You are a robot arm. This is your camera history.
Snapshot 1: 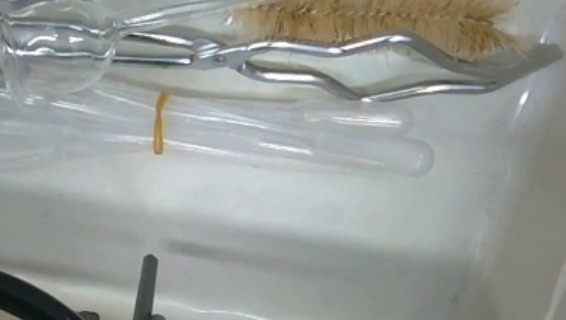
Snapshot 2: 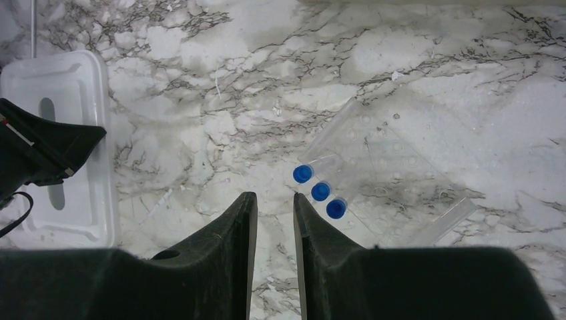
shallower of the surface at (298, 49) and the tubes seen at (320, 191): The tubes seen at (320, 191)
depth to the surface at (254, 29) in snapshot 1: 23.0 cm
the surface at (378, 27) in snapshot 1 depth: 23.6 cm
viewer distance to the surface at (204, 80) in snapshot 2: 34.2 cm
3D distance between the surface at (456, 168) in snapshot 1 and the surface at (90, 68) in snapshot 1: 13.8 cm
